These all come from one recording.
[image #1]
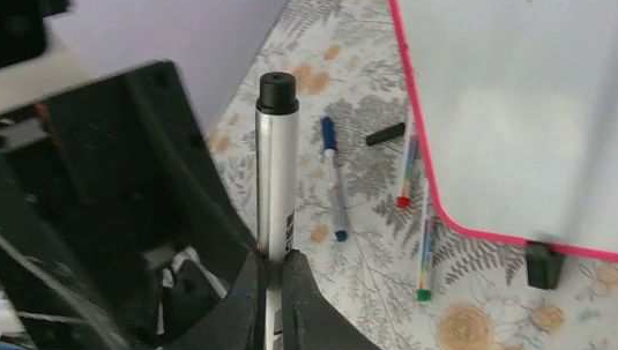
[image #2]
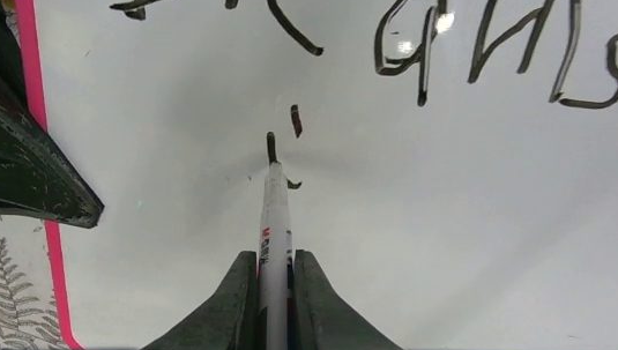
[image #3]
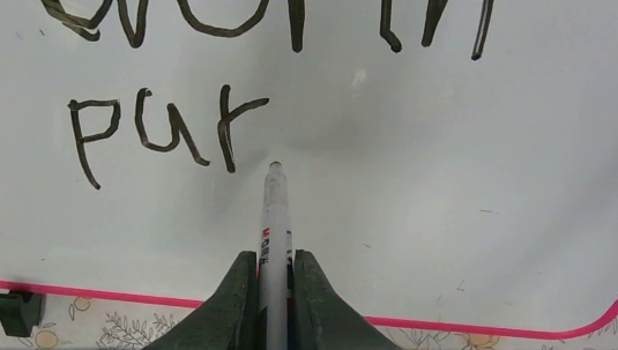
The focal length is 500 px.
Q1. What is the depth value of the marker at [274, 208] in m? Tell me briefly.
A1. Maybe 0.157 m.

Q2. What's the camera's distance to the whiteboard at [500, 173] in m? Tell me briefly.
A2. 0.209 m.

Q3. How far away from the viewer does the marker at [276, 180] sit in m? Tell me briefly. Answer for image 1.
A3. Looks like 0.124 m.

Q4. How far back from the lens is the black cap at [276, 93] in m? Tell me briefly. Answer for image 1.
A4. Around 0.115 m.

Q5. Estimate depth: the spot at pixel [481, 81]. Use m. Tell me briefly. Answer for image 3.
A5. Around 0.183 m.

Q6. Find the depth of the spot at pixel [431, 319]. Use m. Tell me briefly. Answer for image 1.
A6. 0.372 m from the camera.

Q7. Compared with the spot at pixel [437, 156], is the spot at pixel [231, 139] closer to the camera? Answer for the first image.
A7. No.

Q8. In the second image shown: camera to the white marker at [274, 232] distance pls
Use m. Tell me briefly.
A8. 0.147 m from the camera.

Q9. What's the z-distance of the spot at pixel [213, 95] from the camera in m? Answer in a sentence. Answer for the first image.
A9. It's 0.776 m away.

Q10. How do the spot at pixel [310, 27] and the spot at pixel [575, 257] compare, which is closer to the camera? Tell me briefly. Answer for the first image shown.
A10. The spot at pixel [575, 257], it seems.

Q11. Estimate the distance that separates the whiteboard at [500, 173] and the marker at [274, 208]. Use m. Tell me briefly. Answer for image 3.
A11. Around 0.104 m.

